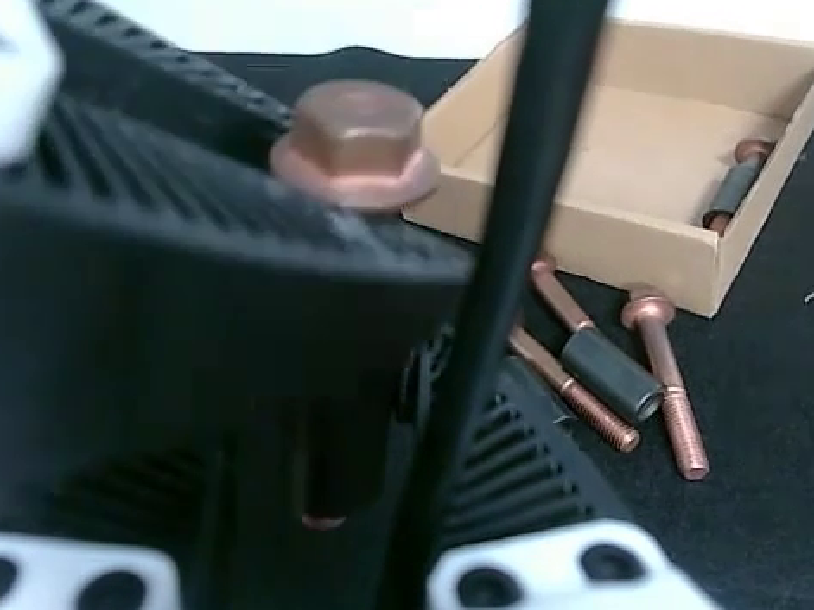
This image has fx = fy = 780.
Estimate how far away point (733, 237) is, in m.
0.277
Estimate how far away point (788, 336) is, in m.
0.285
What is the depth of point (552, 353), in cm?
28.5
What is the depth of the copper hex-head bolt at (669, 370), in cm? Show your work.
Actual span ≈ 7.1 cm
Edge pixels: (638, 289), (708, 470)
Span in pixels = √((708 − 638)² + (470 − 289)²) = 194 px
Distance = focal length × actual span / span in pixels = 780 × 7.1 / 194 = 28.5 cm
